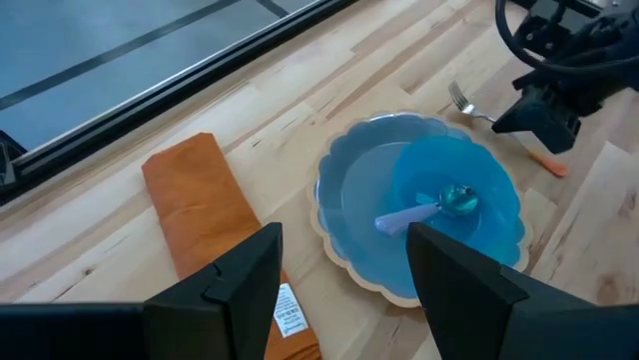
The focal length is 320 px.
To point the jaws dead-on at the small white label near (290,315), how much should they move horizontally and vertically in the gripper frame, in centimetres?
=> The gripper should go 3.6cm to the left and 12.9cm down.
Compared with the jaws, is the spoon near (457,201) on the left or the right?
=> The spoon near (457,201)? right.
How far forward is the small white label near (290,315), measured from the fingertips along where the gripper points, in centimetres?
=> 10.7cm along the approach axis.
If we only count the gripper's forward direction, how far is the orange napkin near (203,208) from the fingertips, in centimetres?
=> About 17.3cm, forward only.
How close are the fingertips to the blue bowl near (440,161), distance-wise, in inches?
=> That's about 10.4in.
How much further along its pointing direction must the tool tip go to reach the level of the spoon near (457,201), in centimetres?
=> Close to 19.8cm.
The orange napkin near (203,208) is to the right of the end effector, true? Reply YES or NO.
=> NO
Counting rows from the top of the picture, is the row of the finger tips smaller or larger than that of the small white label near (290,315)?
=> The row number is smaller for the finger tips.
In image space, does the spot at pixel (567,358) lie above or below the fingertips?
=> The spot at pixel (567,358) appears below the fingertips in the image.
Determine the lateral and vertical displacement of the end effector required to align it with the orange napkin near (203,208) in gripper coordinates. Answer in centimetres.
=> The sideways and vertical offset from the gripper's axis to the orange napkin near (203,208) is 11.9cm to the left and 6.7cm down.
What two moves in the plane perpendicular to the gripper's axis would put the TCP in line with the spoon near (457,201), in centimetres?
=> To line the gripper up with the spoon near (457,201) in its own frame, it should move 12.4cm to the right and 7.0cm down.
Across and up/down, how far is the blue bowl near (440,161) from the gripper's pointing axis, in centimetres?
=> In the gripper's own frame, pointing the fingers straight at the blue bowl near (440,161) calls for a shift of 11.5cm to the right and 3.9cm down.
